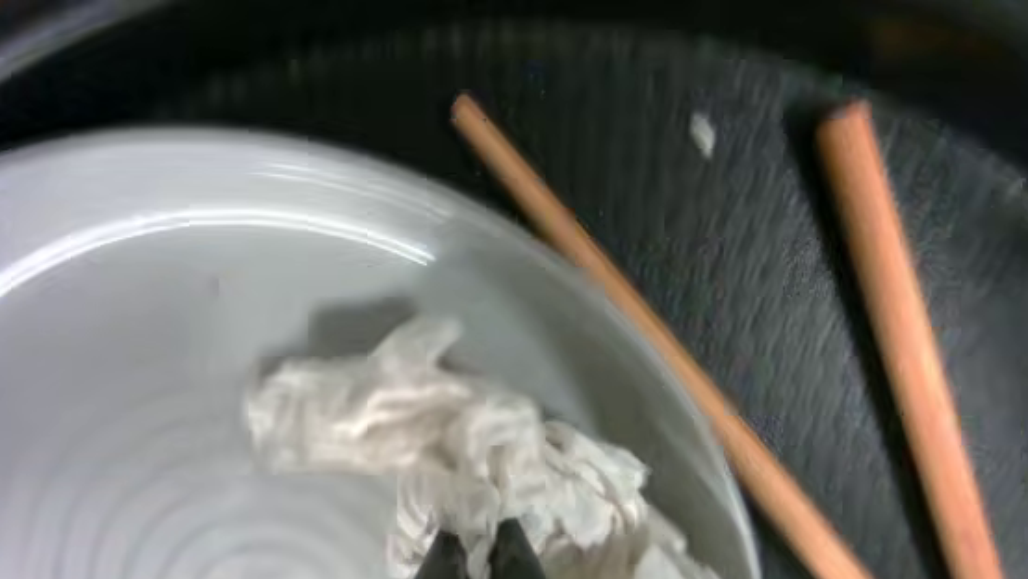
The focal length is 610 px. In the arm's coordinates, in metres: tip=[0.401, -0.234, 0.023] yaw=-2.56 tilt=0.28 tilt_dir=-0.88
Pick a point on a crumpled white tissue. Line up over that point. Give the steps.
Crumpled white tissue: pixel (483, 461)
Going straight down, the gripper lands at: (486, 485)
Offset right in the image ~ 0.000 m
Offset up in the image ~ 0.011 m
Image right, in the arm's axes = (cos(yaw), sin(yaw)) = (cos(-2.56), sin(-2.56)) = (-0.836, -0.549)
Image up, in the arm's axes = (-sin(yaw), cos(yaw)) = (0.549, -0.836)
Move = offset right * image right + offset up * image up = 0.000 * (-0.836, -0.549) + 0.011 * (0.549, -0.836) = (0.006, -0.009) m
New position = tip + move = (0.401, -0.234) + (0.006, -0.009) = (0.407, -0.243) m
Length of the move = sqrt(0.006**2 + (-0.009)**2) = 0.011 m
Lined up before moving (within 0.02 m)? 0.011 < 0.02, so yes
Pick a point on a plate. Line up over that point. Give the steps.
Plate: pixel (117, 427)
Going straight down, the gripper lands at: (486, 485)
Offset right in the image ~ -0.070 m
Offset up in the image ~ 0.011 m
Image right, in the arm's axes = (cos(yaw), sin(yaw)) = (cos(-2.56), sin(-2.56)) = (-0.836, -0.549)
Image up, in the arm's axes = (-sin(yaw), cos(yaw)) = (0.549, -0.836)
Move = offset right * image right + offset up * image up = -0.070 * (-0.836, -0.549) + 0.011 * (0.549, -0.836) = (0.065, 0.029) m
New position = tip + move = (0.401, -0.234) + (0.065, 0.029) = (0.466, -0.205) m
Length of the move = sqrt(0.065**2 + 0.029**2) = 0.071 m
Lined up before moving (within 0.02 m)? 0.071 >= 0.02, so no
